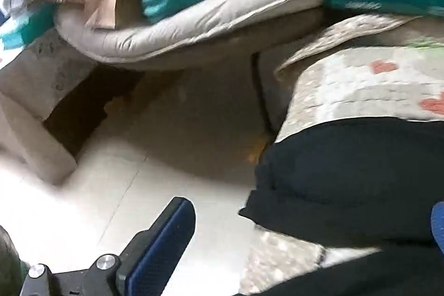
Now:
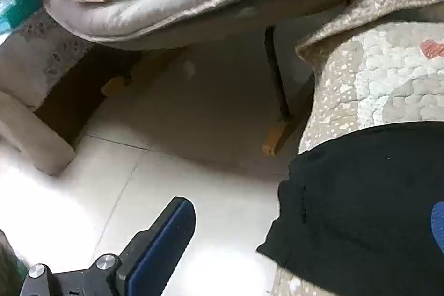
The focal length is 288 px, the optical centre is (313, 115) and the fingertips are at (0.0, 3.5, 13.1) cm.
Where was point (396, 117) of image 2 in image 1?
[343, 115]
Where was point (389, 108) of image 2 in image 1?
[339, 110]
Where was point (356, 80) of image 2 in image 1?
[317, 92]
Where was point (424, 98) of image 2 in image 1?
[366, 102]
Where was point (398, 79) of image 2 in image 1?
[349, 89]
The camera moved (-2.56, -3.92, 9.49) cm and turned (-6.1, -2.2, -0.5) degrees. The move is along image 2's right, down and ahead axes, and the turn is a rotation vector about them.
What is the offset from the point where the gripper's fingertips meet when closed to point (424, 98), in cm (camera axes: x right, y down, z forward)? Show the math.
Match in image 1: (366, 102)
Lens distortion: too large to triangulate
Depth by eye ≈ 27.4 cm
Right of the camera ≈ 11.1 cm
Down from the camera ≈ -1.7 cm
From the fingertips = (right, down, depth) − fingertips = (11.1, -1.7, 27.4) − (0.0, 3.5, 13.1) = (11.1, -5.2, 14.3) cm
If I closed now, would that point be between the fingertips? no
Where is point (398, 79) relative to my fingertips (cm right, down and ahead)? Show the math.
Match in image 1: (349, 89)
Lens distortion: too large to triangulate
Depth by eye ≈ 29.7 cm
Right of the camera ≈ 9.1 cm
Down from the camera ≈ -3.9 cm
From the fingertips = (right, down, depth) − fingertips = (9.1, -3.9, 29.7) − (0.0, 3.5, 13.1) = (9.1, -7.4, 16.6) cm
If I closed now, would that point be between the fingertips? no
